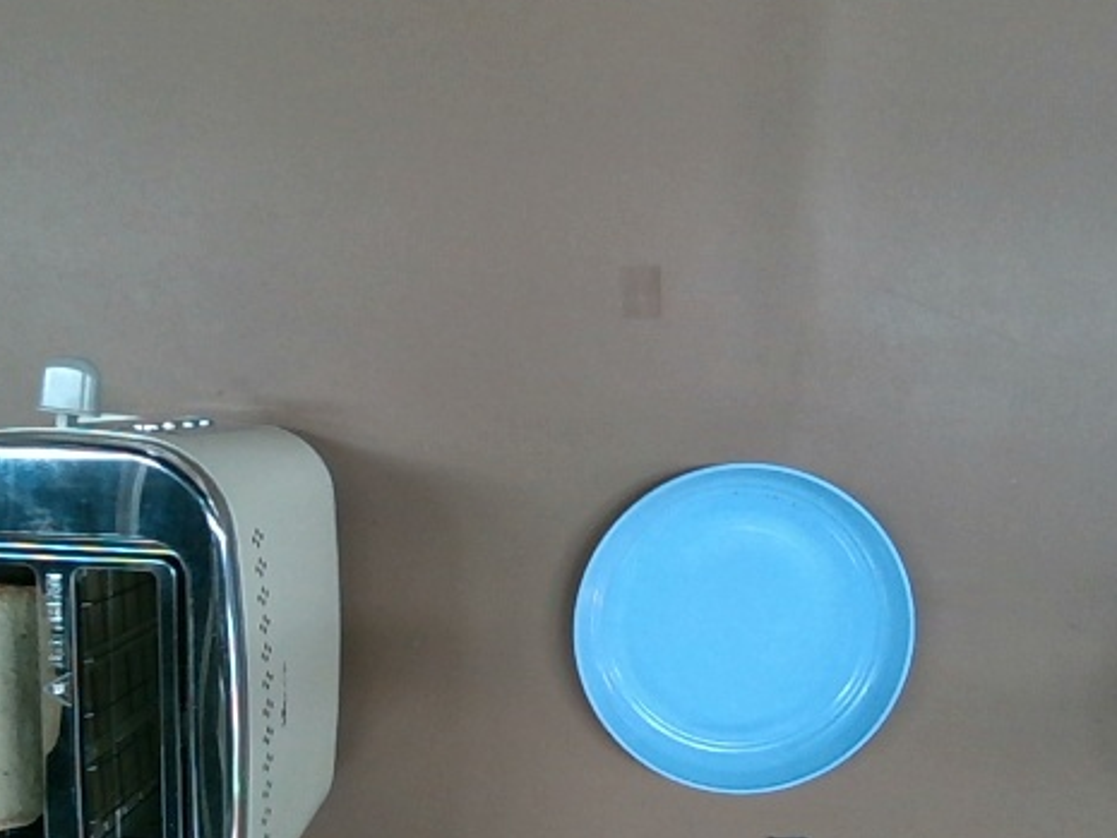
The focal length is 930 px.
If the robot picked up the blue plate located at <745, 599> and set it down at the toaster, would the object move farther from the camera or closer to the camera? Closer.
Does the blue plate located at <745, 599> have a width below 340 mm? Yes.
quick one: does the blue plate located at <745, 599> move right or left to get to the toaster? Left.
